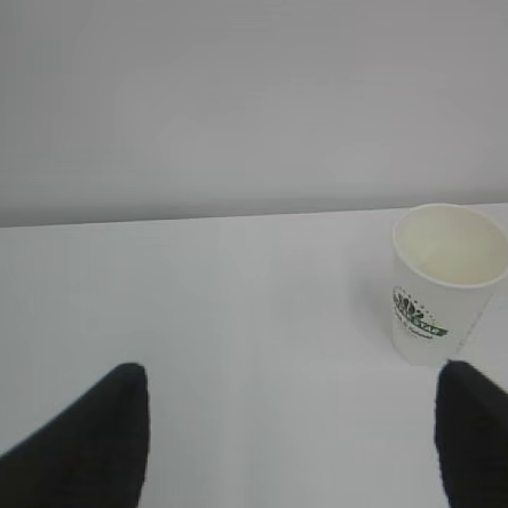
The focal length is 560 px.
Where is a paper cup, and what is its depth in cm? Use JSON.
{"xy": [453, 254], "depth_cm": 45.6}
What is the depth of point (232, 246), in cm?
57.5
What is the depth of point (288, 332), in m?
0.50
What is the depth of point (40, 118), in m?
0.54
